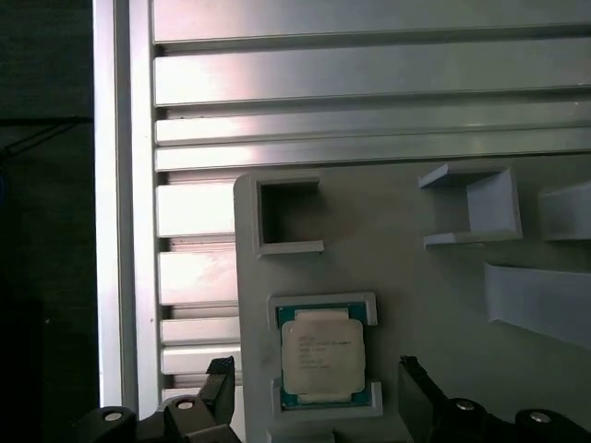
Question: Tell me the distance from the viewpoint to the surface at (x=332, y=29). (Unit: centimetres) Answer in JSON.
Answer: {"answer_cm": 22}

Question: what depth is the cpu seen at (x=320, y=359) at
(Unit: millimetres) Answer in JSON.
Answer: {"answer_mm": 190}

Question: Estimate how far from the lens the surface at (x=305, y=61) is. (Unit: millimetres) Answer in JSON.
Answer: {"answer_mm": 223}

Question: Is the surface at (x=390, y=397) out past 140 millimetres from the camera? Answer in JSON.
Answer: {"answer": true}

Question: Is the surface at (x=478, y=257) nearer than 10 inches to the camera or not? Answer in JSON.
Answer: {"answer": true}

